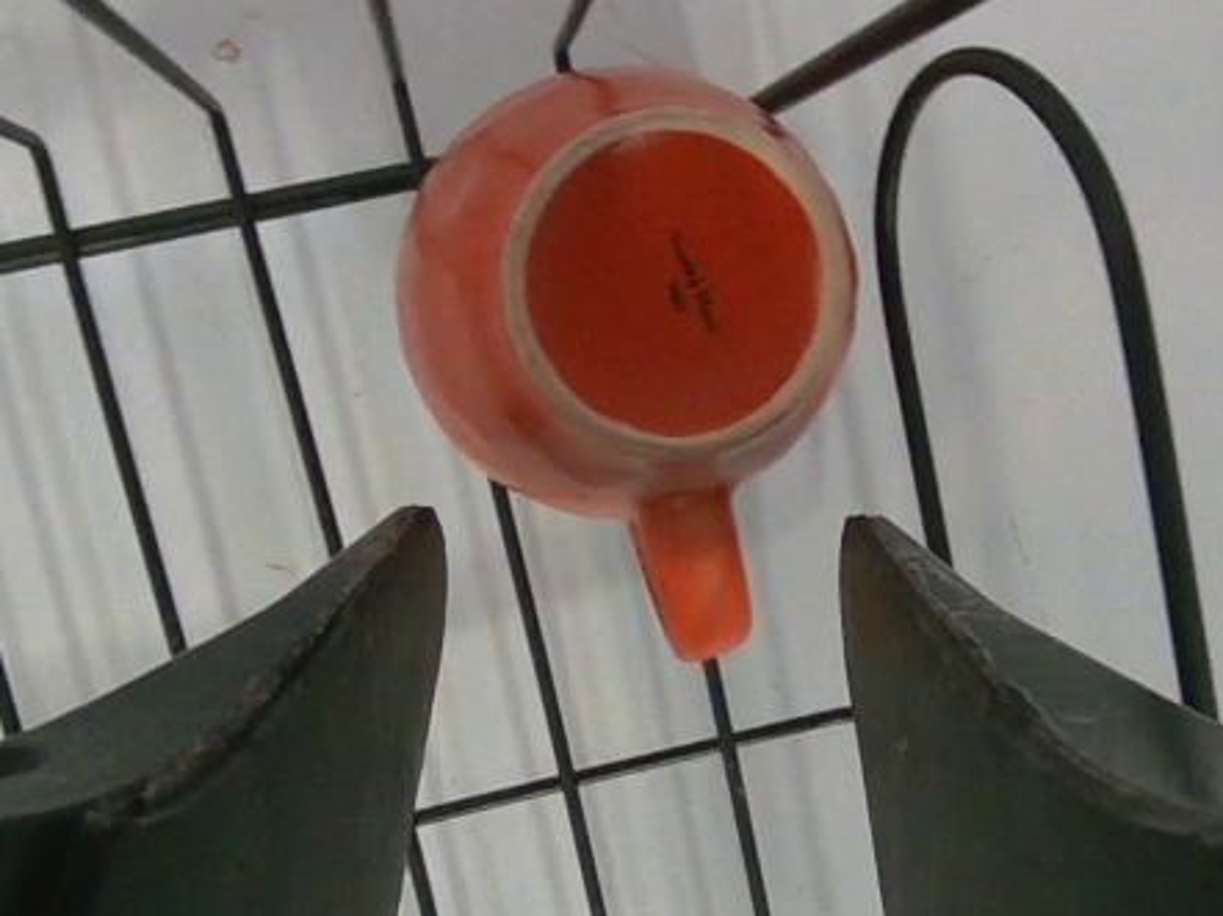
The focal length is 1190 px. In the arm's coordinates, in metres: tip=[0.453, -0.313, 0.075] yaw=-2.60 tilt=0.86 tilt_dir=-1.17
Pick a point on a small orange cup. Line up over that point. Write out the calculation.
Small orange cup: pixel (632, 297)
Spot straight below the gripper: (631, 537)
Gap right in the picture ≈ -0.003 m
Gap up in the picture ≈ 0.028 m
Picture right, in the arm's axes = (cos(yaw), sin(yaw)) = (cos(-2.60), sin(-2.60)) = (-0.857, -0.516)
Picture up, in the arm's axes = (-sin(yaw), cos(yaw)) = (0.516, -0.857)
Move = gap right × picture right + gap up × picture up = -0.003 × (-0.857, -0.516) + 0.028 × (0.516, -0.857) = (0.017, -0.022) m
New position = tip + move = (0.453, -0.313) + (0.017, -0.022) = (0.470, -0.335) m
Length of the move = √(0.017² + (-0.022)²) = 0.028 m
Already lined up (within 0.02 m)? 0.028 ≥ 0.02, so no
